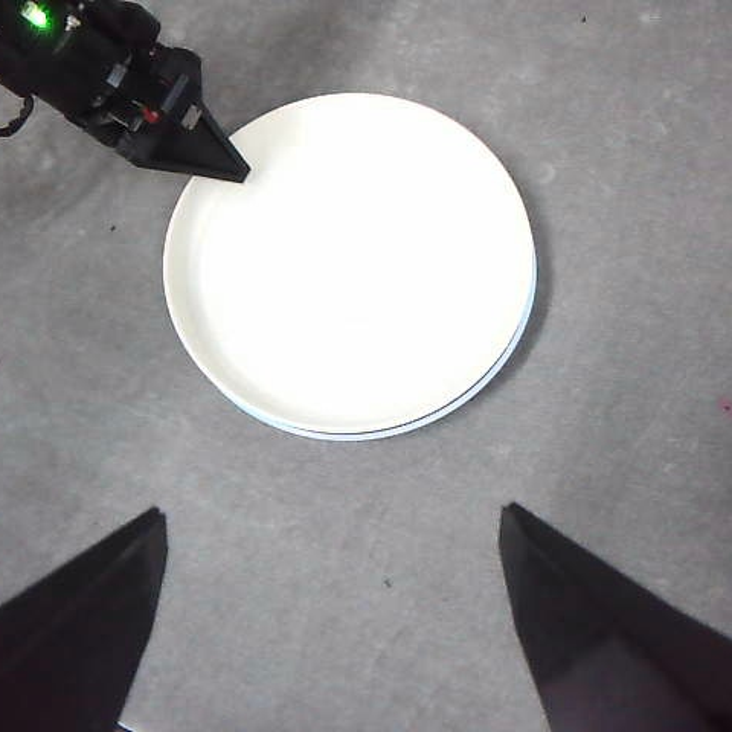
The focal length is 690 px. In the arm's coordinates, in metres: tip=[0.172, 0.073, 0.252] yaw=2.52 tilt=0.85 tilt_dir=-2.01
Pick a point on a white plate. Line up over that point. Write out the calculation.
White plate: pixel (351, 260)
Spot straight below the gripper: (430, 639)
Offset right in the picture ~ -0.033 m
Offset up in the picture ~ 0.211 m
Picture right, in the arm's axes = (cos(yaw), sin(yaw)) = (cos(2.52), sin(2.52)) = (-0.813, 0.582)
Picture up, in the arm's axes = (-sin(yaw), cos(yaw)) = (-0.582, -0.813)
Move = offset right * picture right + offset up * picture up = -0.033 * (-0.813, 0.582) + 0.211 * (-0.582, -0.813) = (-0.096, -0.191) m
Goal = tip + move = (0.172, 0.073) + (-0.096, -0.191) = (0.076, -0.118) m
Length of the move = sqrt((-0.096)**2 + (-0.191)**2) = 0.214 m
Lined up to begin with (within 0.02 m)? 0.214 >= 0.02, so no
